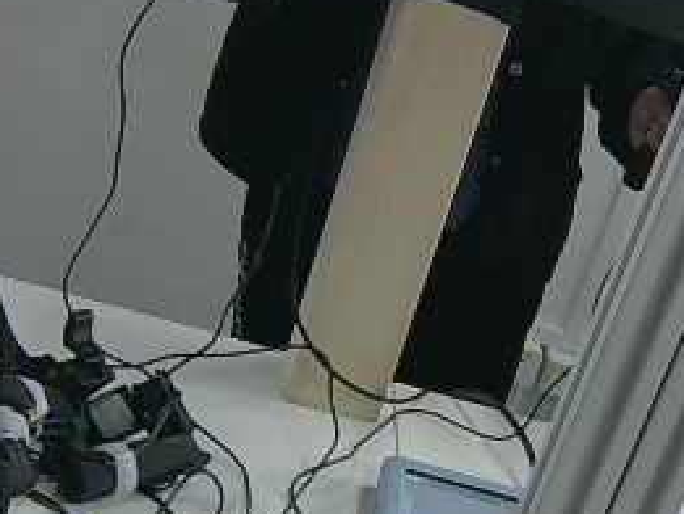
- distance camera to point (444, 454) (inches): 45.4
- point (386, 470) distance to camera (inches): 40.3
- point (255, 302) farther than point (310, 447) by (inches): 10.0
- point (627, 491) / point (310, 447) distance (inches): 24.4
- front-most of point (234, 313), point (627, 491): point (627, 491)
- point (266, 413) depth (inches): 44.6
